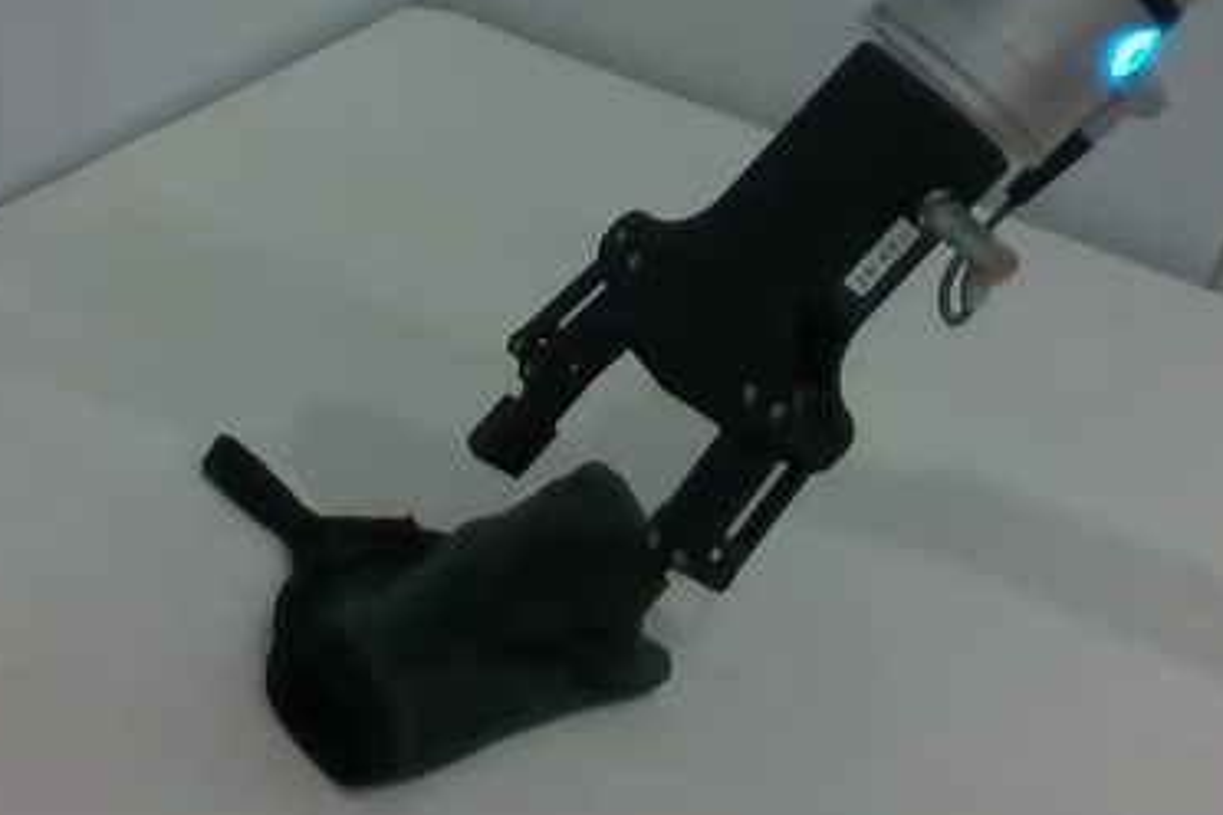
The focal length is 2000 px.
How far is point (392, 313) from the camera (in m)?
0.685
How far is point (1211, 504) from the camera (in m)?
0.705
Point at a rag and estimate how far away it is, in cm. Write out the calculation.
Position in the image: (468, 632)
Endpoints: (270, 622), (647, 516)
Apparent size = √((647 − 270)² + (622 − 516)²) = 392 px
Real size ≈ 10.3 cm
Depth = focal length × real size / apparent size = 2000 × 10.3 / 392 = 52.6 cm
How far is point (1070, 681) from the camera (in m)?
0.587
